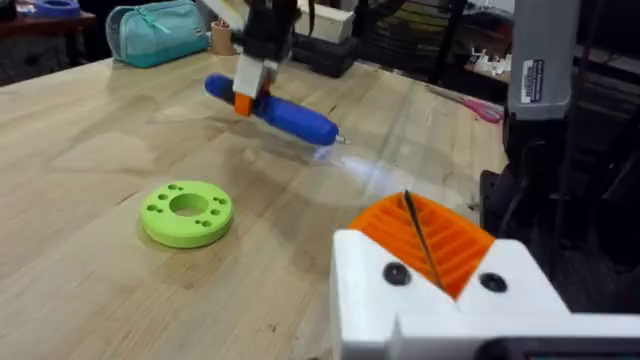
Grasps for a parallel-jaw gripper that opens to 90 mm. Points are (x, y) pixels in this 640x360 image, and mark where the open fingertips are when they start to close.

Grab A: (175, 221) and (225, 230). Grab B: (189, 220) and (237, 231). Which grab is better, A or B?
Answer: B

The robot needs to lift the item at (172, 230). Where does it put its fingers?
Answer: [[162, 251], [238, 213]]

